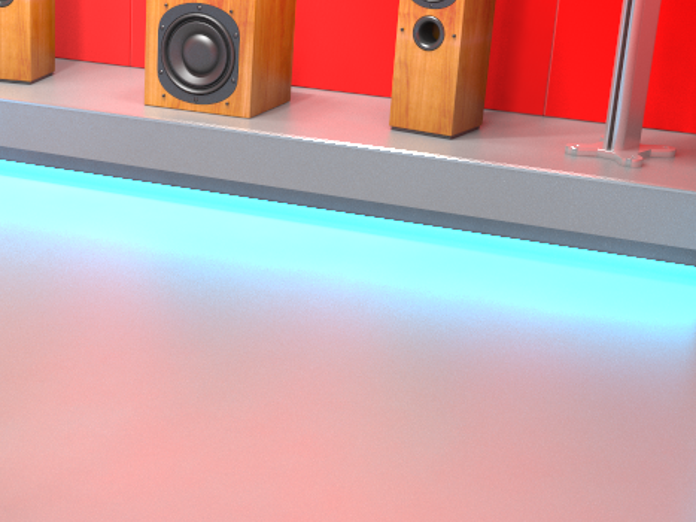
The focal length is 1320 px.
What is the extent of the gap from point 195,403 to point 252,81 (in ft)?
5.37

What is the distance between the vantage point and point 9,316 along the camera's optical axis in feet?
9.68

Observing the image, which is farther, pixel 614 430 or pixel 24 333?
pixel 24 333

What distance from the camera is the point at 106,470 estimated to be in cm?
227

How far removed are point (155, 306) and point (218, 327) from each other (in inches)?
7.6

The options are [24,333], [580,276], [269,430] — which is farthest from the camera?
[580,276]

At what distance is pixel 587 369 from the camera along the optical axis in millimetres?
2916

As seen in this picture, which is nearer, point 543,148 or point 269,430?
point 269,430

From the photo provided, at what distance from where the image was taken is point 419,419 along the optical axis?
2585 millimetres

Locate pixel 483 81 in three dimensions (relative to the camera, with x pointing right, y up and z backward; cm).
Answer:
(40, 54, -403)

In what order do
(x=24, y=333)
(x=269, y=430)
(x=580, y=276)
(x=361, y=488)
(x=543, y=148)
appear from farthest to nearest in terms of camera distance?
1. (x=543, y=148)
2. (x=580, y=276)
3. (x=24, y=333)
4. (x=269, y=430)
5. (x=361, y=488)

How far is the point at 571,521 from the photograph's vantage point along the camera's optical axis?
88.1 inches

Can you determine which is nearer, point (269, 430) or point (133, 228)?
point (269, 430)

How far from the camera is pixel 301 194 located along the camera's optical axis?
4051 mm

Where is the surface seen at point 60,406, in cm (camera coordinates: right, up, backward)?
(-55, -28, -251)

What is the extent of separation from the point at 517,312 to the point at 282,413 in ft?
2.91

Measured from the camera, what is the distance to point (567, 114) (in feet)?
14.2

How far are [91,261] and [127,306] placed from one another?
35 centimetres

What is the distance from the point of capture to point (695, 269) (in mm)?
3702

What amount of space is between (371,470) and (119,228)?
5.12ft

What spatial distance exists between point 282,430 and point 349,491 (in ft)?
0.86

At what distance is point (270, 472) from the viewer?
2.32 m

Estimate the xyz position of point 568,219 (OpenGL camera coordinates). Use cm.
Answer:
(59, 11, -360)
